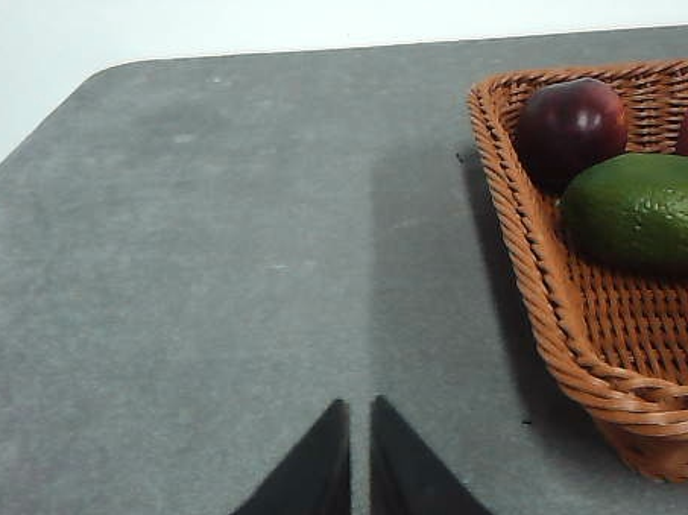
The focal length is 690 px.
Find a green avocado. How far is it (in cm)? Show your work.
Position in the image: (644, 213)
Edge pixels: (661, 154), (661, 272)
Apparent size = 272 - 154 = 118 px
Actual size ≈ 5.5 cm
Distance from the camera = focal length * actual size / apparent size = 690 * 5.5 / 118 = 32.2 cm
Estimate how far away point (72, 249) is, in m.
0.402
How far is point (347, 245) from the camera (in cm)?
39.0
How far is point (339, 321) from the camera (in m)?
0.332
